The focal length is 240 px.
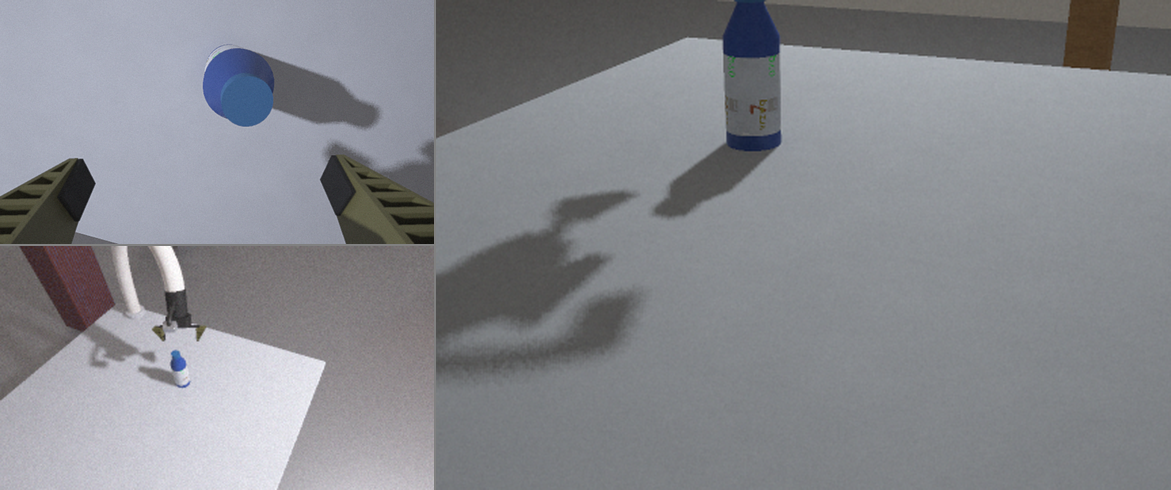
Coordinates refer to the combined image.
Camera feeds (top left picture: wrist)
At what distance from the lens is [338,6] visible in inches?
10.25

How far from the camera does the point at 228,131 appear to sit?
30.7 cm

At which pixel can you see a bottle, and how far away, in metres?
(240, 89), 0.134 metres

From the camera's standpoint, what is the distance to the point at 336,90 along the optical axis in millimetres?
292

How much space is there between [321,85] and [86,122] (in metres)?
0.29

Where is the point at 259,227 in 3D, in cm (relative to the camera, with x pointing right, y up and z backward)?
(6.4, -16.0, -36.2)

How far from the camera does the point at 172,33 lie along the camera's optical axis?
0.27 m

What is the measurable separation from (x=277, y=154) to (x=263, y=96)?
0.20 m

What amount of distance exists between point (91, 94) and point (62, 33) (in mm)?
70

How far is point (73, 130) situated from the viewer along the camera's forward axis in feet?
0.99

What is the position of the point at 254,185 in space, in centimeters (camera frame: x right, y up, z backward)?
(5.3, -8.9, -33.6)

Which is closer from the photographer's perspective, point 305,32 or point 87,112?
point 305,32

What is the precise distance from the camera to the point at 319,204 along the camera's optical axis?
350 mm

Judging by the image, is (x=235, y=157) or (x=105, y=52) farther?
(x=235, y=157)

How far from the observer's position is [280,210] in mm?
352

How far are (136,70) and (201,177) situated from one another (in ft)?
0.54

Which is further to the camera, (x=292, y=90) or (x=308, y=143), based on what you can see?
(x=308, y=143)

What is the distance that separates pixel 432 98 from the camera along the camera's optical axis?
0.30 meters
